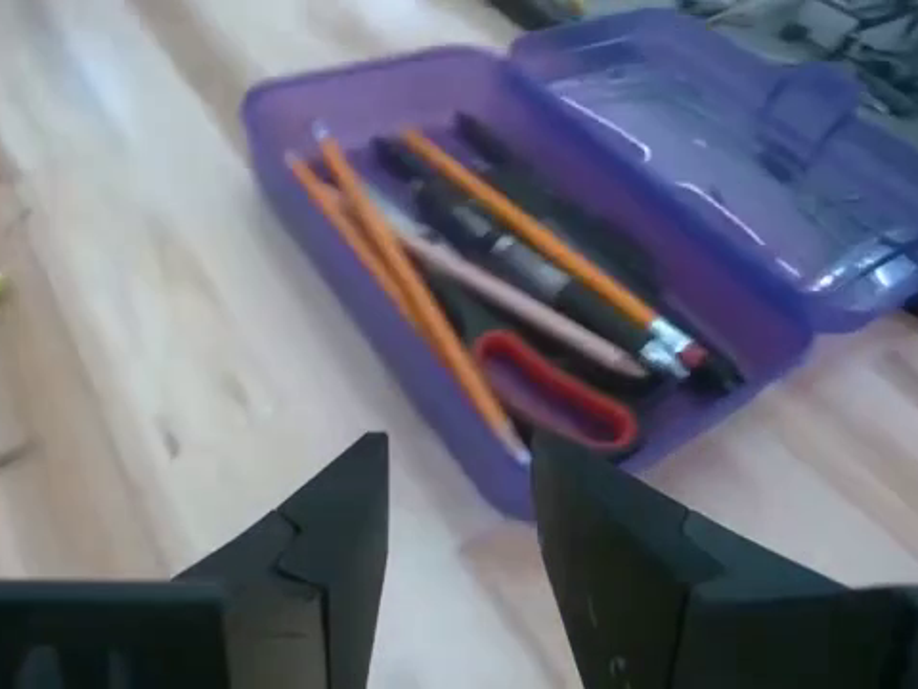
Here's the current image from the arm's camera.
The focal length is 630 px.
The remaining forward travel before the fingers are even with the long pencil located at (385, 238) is 148 millimeters.
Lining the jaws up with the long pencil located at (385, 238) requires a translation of 18 millimeters to the left and 10 millimeters up.
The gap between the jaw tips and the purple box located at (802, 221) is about 279 millimeters.
